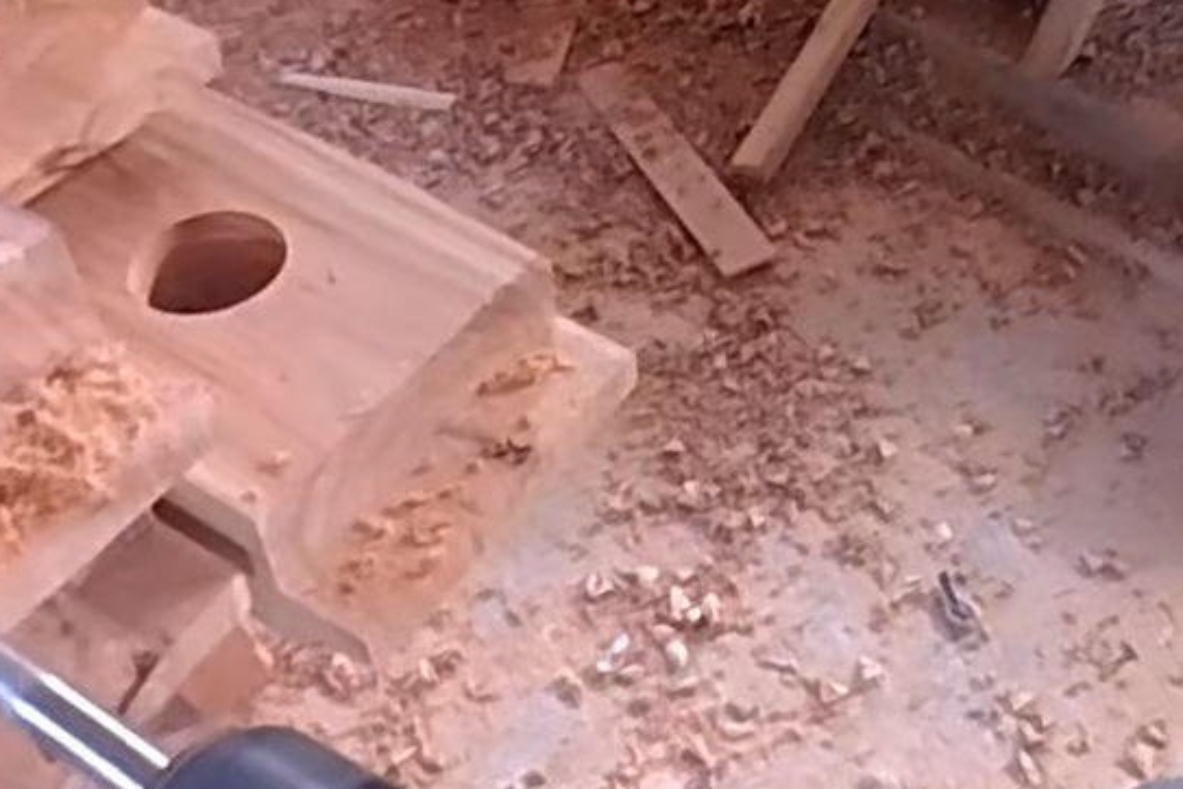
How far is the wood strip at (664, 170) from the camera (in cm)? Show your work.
Opposite edges: (595, 67), (754, 270)
True size ≈ 26.4 cm
Size in pixels = √((754 - 595)² + (270 - 67)²) = 258 px
Focal length ≈ 1390 px
Distance from the camera = focal length × true size / size in pixels = 1390 × 26.4 / 258 = 142.2 cm
